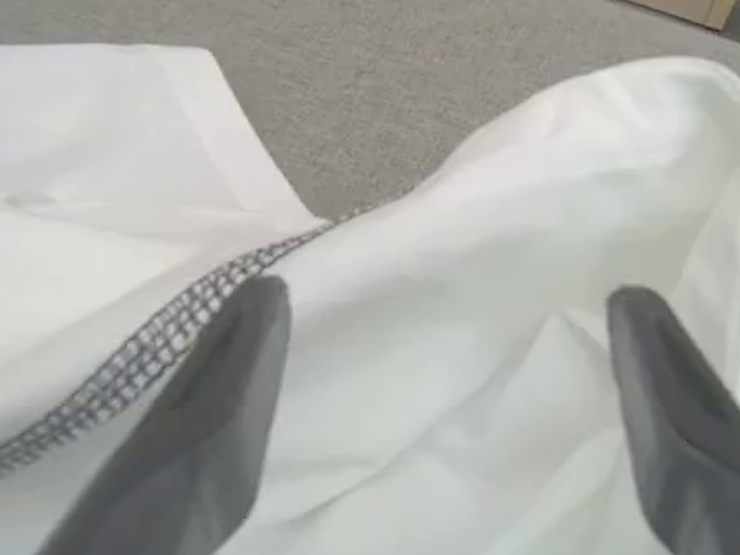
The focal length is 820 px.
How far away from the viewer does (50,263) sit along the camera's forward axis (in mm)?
167

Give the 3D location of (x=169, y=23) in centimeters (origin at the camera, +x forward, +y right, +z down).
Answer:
(26.4, -6.5, -8.2)

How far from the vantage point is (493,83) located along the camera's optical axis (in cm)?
25.8

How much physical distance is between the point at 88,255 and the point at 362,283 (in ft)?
0.209

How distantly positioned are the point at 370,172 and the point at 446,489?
0.096 meters

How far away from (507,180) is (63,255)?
91mm

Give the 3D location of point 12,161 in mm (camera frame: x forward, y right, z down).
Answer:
(217, -93, -31)

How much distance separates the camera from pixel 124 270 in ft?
0.543

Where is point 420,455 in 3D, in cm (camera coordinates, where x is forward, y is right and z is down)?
(17.5, 1.1, 3.7)

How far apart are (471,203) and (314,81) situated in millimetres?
130

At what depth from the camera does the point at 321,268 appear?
0.449 feet

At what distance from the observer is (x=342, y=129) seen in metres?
0.242

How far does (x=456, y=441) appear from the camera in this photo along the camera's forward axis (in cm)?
17.1

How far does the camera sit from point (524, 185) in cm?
13.7

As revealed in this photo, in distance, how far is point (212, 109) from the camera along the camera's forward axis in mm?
235

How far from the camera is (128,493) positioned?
77 mm
